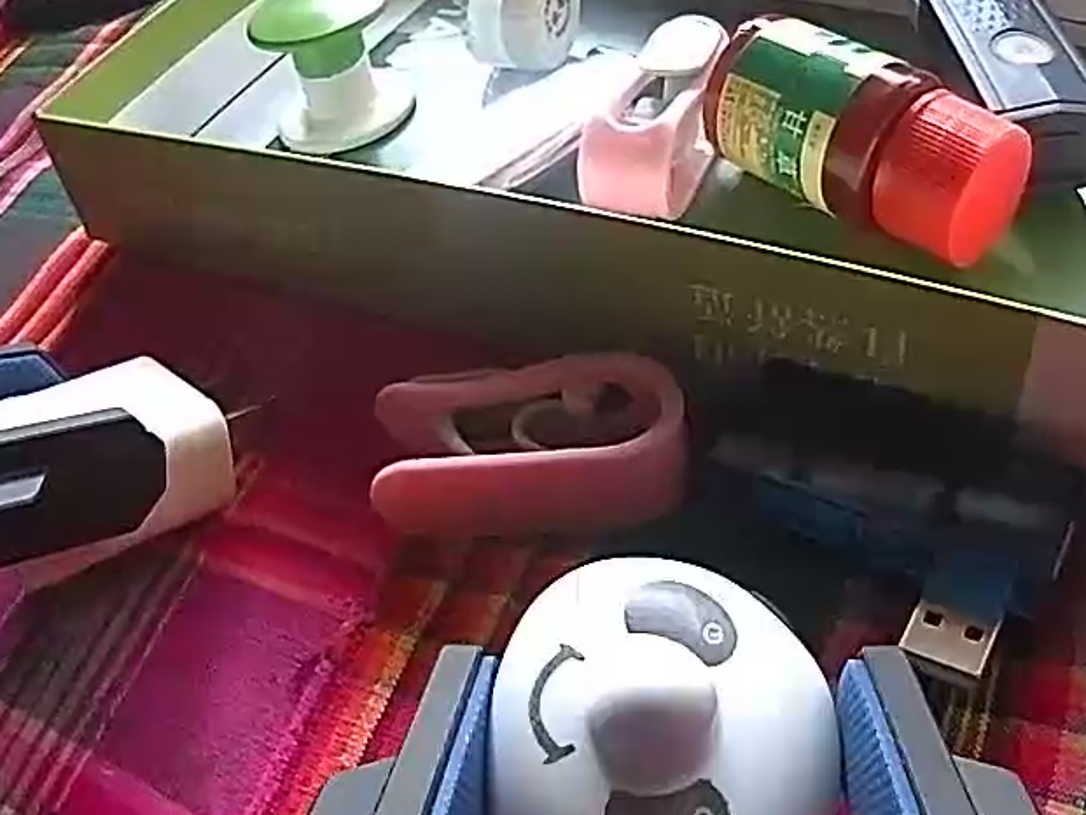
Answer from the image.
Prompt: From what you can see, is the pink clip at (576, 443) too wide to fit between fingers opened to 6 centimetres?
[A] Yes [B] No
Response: B

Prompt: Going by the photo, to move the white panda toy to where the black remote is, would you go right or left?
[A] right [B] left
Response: A

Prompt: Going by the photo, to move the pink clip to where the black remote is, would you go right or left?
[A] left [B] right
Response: B

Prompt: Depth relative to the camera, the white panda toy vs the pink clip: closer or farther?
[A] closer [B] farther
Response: A

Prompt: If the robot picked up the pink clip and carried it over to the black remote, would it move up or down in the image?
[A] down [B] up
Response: B

